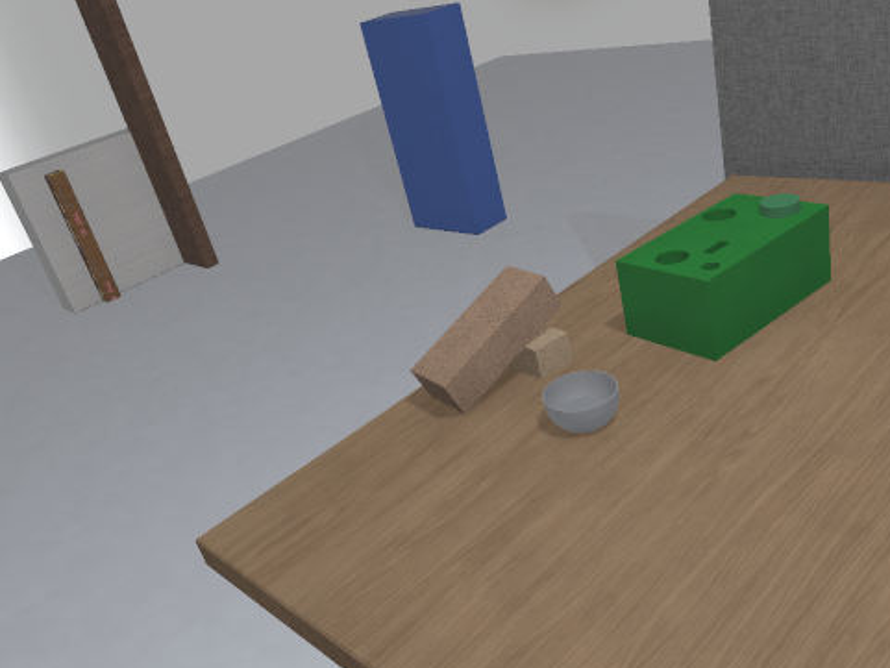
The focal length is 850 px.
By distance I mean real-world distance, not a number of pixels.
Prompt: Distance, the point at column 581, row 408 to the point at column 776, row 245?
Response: Roughly 23.5 cm

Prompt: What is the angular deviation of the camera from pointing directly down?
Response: Roughly 65 degrees

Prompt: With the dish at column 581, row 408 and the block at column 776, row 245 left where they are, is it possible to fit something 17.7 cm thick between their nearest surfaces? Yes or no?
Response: No

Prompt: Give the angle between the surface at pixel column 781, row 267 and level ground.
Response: Roughly 90 degrees

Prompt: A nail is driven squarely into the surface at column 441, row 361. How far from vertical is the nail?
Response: Roughly 21 degrees

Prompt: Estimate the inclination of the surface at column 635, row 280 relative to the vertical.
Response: Roughly 0 degrees

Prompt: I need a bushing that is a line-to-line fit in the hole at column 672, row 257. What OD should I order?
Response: Roughly 3.1 cm

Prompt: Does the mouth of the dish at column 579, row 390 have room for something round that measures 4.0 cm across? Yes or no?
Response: Yes

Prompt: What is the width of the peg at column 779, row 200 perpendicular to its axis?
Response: Roughly 3.7 cm

